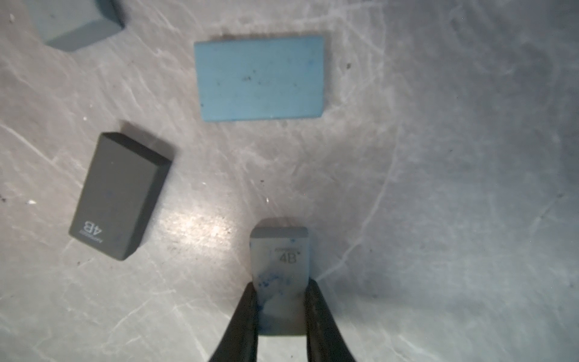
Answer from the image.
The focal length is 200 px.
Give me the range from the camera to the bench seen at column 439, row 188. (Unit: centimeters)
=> It's 8.7 centimeters away.
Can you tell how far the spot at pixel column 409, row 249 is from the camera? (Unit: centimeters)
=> The camera is 9.2 centimeters from the spot at pixel column 409, row 249.
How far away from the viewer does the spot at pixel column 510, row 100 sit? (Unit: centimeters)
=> Its depth is about 7.9 centimeters.
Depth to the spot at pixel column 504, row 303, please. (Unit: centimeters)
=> Close to 9.7 centimeters.
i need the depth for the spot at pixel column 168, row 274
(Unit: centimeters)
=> 9.8 centimeters, roughly.
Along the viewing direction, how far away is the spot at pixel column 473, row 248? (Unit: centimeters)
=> It's 9.2 centimeters away.
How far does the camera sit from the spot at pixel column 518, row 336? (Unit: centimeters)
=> The spot at pixel column 518, row 336 sits about 10.0 centimeters away.
